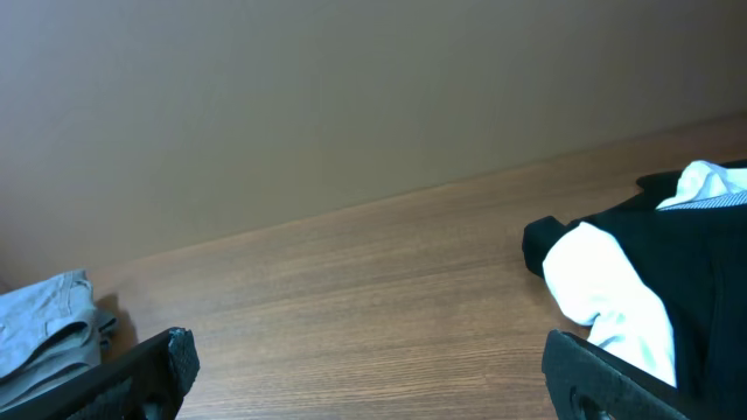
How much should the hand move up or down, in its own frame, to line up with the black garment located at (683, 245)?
9.1 centimeters down
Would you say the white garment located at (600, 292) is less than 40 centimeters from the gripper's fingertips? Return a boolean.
true
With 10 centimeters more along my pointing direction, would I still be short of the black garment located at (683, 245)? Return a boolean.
true
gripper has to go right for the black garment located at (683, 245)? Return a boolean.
true
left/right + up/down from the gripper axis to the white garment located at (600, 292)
17.6 centimeters to the right / 10.7 centimeters down
